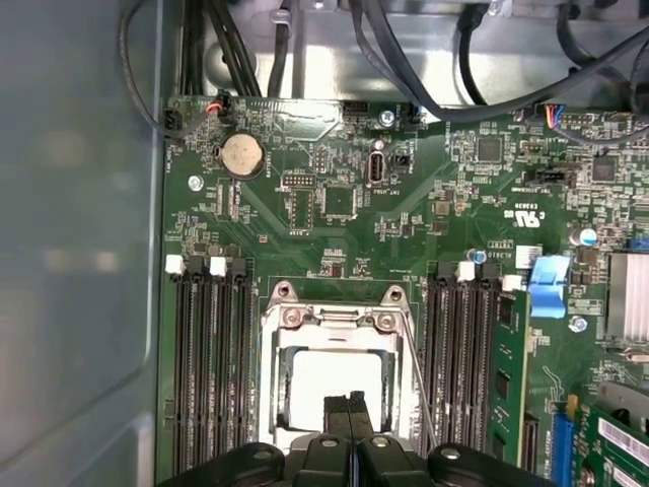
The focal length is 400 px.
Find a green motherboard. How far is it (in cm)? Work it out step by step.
Position in the image: (341, 203)
Edge pixels: (161, 289), (608, 289)
Size in the image = 608 - 161 = 447 px
True size ≈ 22.5 cm
Distance = focal length * true size / size in the image = 400 * 22.5 / 447 = 20.1 cm
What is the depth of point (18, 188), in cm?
11.0
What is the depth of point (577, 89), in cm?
21.0
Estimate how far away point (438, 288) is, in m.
0.198
